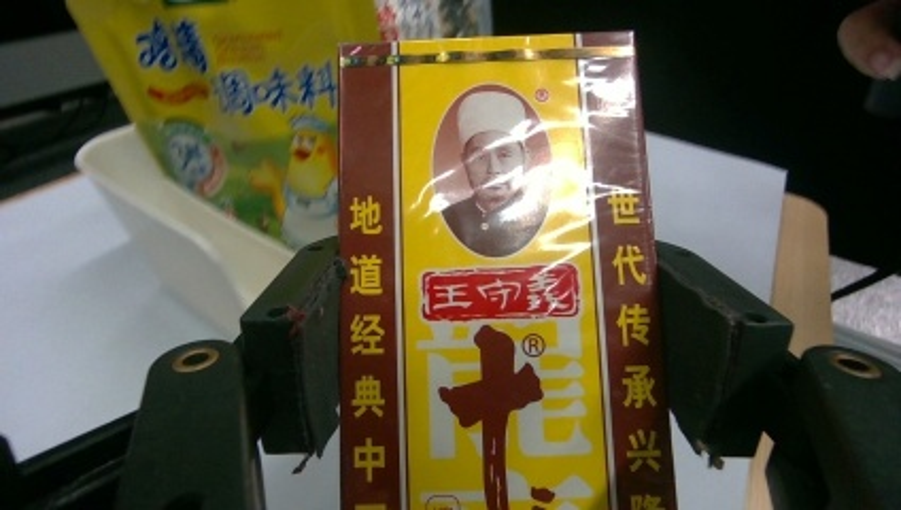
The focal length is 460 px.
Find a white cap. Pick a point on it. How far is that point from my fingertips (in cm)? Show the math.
Where the fingertips would meet: pixel (490, 286), depth ≈ 11.4 cm
White cap: pixel (491, 111), depth ≈ 8.0 cm
Forward = object depth − fingertip depth = 8.0 − 11.4 = -3.4 cm
Right of the fingertips ≈ -0.2 cm
Down from the fingertips ≈ -3.3 cm
Total distance = √(forward² + right² + down²) = √((-3.4)² + (-0.2)² + (-3.3)²) = 4.7 cm
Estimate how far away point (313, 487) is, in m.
0.201
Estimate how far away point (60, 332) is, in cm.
25.6
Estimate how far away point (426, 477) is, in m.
0.071
